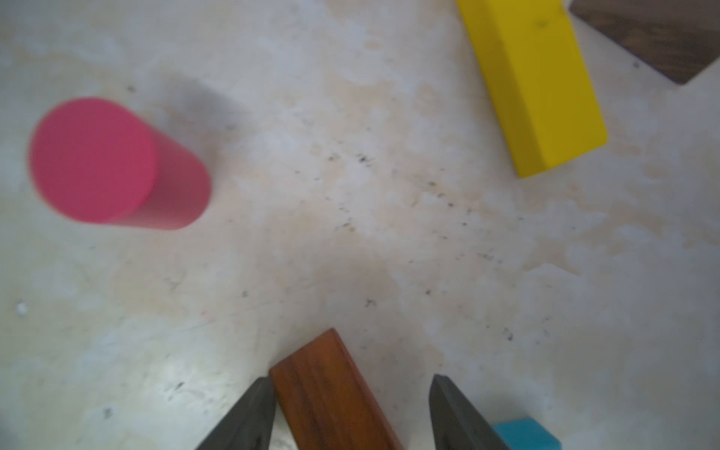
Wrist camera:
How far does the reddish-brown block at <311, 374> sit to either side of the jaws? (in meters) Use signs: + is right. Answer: -0.015
